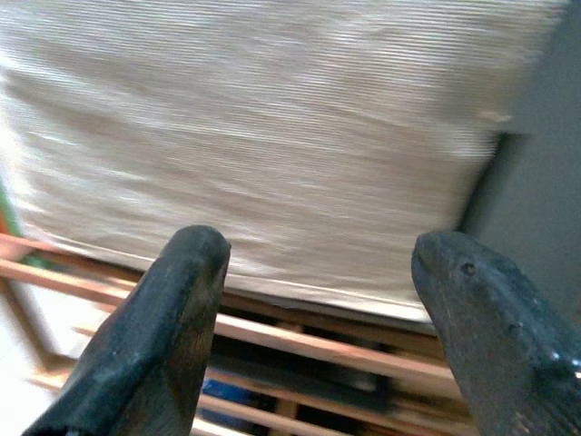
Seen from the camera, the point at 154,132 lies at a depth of 0.254m.
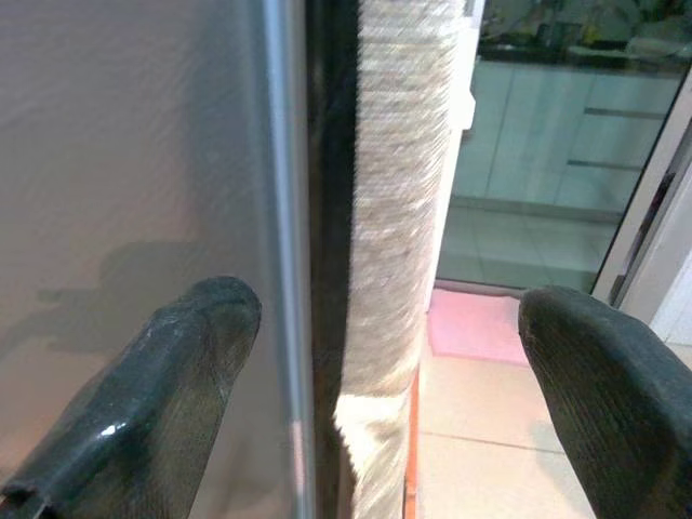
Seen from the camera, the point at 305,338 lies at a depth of 0.135m.
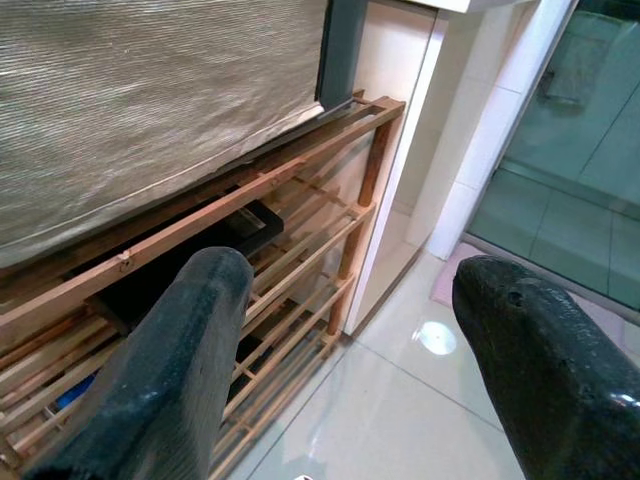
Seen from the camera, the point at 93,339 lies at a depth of 0.472m.
